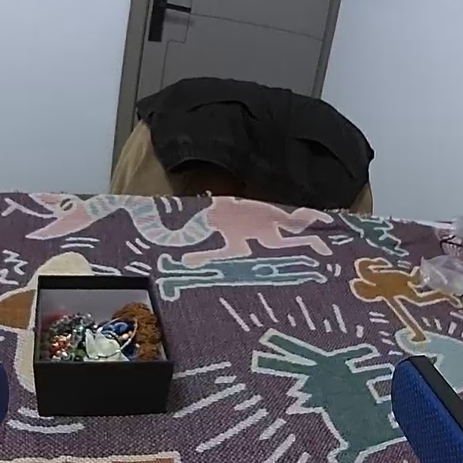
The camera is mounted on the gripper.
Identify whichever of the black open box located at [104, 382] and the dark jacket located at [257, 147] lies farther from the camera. My answer is the dark jacket.
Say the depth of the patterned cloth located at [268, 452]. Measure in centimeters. It's roughly 32.7 centimeters from the lens.
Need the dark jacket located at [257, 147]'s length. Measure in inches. 19.1 inches, roughly.
